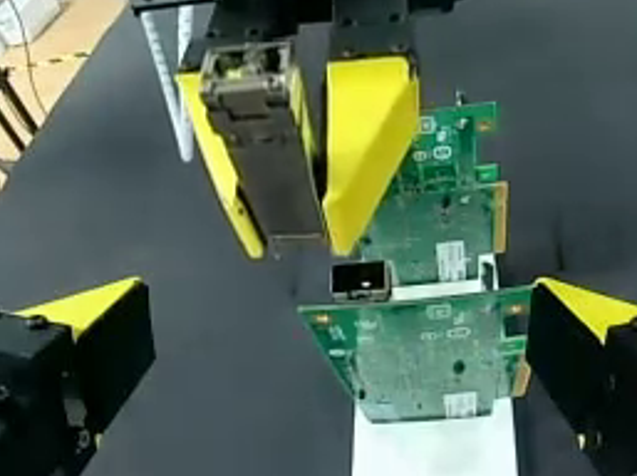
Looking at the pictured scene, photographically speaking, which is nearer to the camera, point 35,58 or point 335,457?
point 335,457

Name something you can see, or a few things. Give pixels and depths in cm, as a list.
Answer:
- optical module (259, 122): 8.3 cm
- network port (363, 273): 14.3 cm

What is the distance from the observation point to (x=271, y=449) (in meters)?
0.267

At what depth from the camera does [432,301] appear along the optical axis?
0.135 m

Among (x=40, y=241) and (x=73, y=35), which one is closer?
(x=40, y=241)

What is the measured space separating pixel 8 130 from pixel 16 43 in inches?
58.30

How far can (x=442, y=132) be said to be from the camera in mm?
182

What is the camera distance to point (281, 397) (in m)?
0.284

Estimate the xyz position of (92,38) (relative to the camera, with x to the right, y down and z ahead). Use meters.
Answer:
(-1.205, -0.975, 2.419)

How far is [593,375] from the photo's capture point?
8.5cm

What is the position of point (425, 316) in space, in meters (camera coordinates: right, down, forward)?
(0.028, 0.022, 0.140)

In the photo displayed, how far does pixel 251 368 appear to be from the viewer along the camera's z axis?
0.300 meters

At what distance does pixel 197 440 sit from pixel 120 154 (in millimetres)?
280

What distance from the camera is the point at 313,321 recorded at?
14.8 cm

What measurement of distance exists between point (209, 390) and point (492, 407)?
15.8 cm

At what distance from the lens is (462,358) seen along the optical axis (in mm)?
166

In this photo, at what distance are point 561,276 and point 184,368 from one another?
0.228m

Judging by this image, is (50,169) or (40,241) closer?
(40,241)
